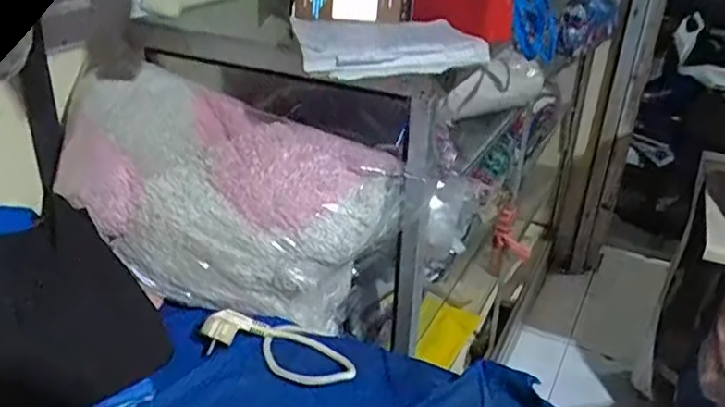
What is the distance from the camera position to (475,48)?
721mm

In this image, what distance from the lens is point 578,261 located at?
256.5cm

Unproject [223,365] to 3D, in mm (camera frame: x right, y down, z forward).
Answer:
(-149, 173, 688)

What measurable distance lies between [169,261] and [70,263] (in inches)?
4.26

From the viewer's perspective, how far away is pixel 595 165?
7.795 ft

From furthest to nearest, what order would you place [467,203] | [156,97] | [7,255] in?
[467,203] > [156,97] > [7,255]

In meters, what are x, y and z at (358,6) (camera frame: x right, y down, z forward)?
(-0.006, -0.281, 0.917)

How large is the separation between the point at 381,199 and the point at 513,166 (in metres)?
1.056

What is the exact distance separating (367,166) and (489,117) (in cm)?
84.9

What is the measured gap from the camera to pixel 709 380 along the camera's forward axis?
1.416 meters

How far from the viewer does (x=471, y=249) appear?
5.420ft

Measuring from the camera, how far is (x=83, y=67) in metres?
0.835

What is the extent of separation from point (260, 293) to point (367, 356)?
145 millimetres

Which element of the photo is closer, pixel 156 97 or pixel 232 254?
pixel 232 254

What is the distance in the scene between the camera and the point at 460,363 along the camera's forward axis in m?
1.747

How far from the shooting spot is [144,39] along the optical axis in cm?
88.3

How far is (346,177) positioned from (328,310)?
7.48 inches

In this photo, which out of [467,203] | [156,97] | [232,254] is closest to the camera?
[232,254]

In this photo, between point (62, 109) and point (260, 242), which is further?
point (62, 109)

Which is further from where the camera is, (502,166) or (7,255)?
(502,166)

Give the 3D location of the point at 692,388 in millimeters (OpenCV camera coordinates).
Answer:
(737, 412, 1439)

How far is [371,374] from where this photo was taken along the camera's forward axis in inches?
26.17

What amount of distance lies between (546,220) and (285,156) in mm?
1842
